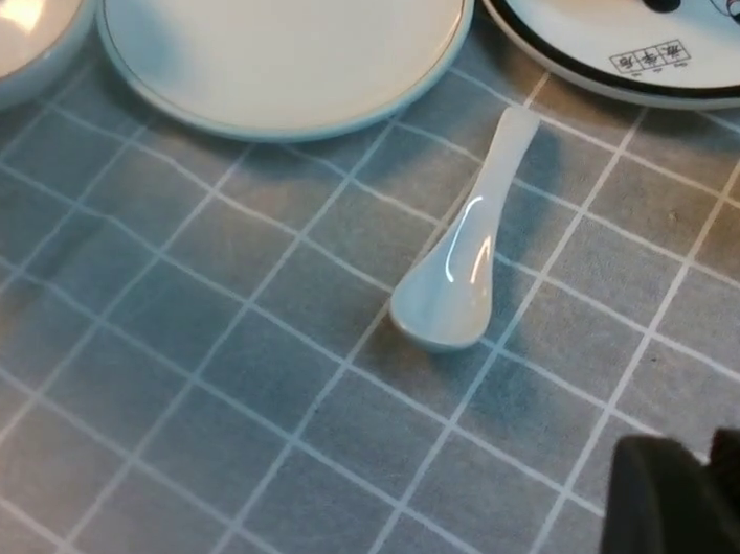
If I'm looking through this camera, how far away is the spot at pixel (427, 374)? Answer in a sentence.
The distance between the lens and the spot at pixel (427, 374) is 38.2 cm.
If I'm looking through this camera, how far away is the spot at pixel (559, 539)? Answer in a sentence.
The distance between the lens and the spot at pixel (559, 539) is 35.0 cm.
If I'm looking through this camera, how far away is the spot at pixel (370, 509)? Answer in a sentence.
The distance between the lens and the spot at pixel (370, 509) is 35.5 cm.
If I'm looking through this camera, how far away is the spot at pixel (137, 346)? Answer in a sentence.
The distance between the lens and the spot at pixel (137, 346) is 38.6 cm.
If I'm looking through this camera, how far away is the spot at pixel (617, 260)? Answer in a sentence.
The distance between the lens and the spot at pixel (617, 260) is 40.8 cm.
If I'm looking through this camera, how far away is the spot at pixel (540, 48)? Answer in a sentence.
The distance between the lens and the spot at pixel (540, 48) is 43.6 cm.
